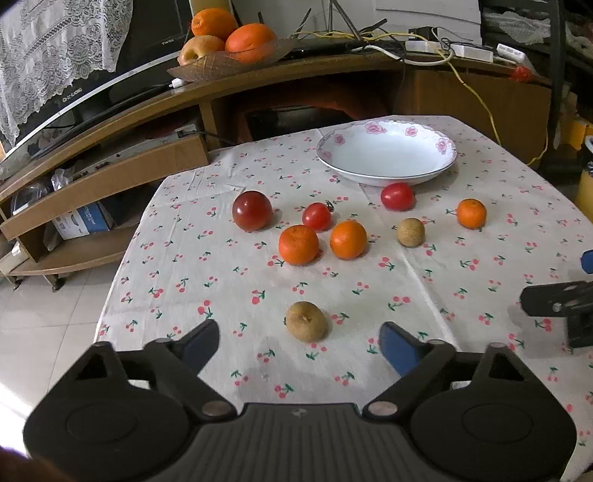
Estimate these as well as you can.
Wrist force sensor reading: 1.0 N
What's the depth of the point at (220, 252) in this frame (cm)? About 28.1 cm.
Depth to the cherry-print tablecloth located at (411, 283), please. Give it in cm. About 21.3 cm.
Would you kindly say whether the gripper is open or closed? It is open.
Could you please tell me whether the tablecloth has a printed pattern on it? Yes, it does.
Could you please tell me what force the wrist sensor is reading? 1.0 N
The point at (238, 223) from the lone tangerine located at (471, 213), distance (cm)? About 23.4 cm.
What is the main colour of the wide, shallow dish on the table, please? The dish is mainly white.
